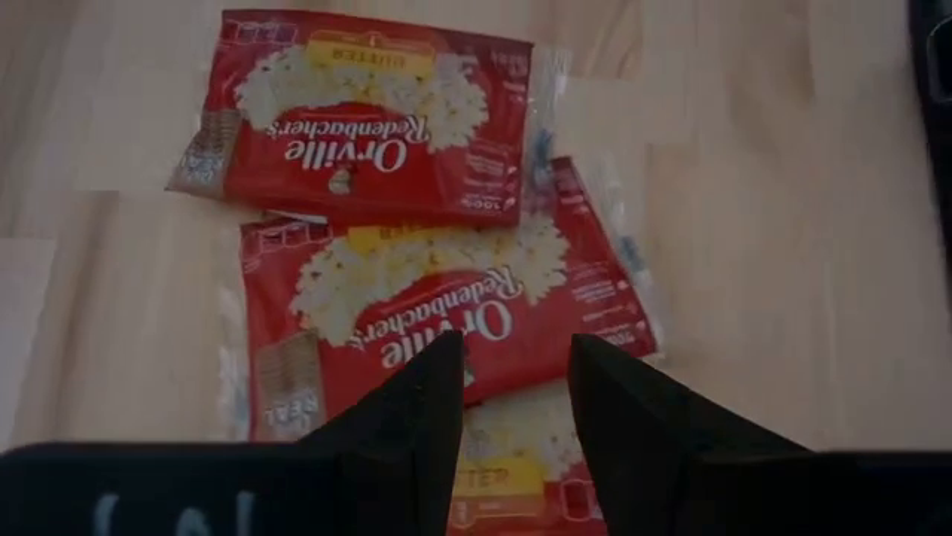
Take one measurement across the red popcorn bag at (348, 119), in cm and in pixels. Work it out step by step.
Actual size ~ 16.6 cm
Edge pixels: (207, 98), (548, 149)
Apparent size = sqrt((548 - 207)**2 + (149 - 98)**2) = 345 px
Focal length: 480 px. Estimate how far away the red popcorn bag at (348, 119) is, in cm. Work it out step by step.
Depth = focal length * actual size / apparent size = 480 * 16.6 / 345 = 23.1 cm
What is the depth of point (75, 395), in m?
0.207
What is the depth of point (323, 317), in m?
0.201
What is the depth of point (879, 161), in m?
0.249
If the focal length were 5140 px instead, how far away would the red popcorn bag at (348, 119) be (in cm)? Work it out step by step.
Depth = focal length * actual size / apparent size = 5140 * 16.6 / 345 = 247.3 cm
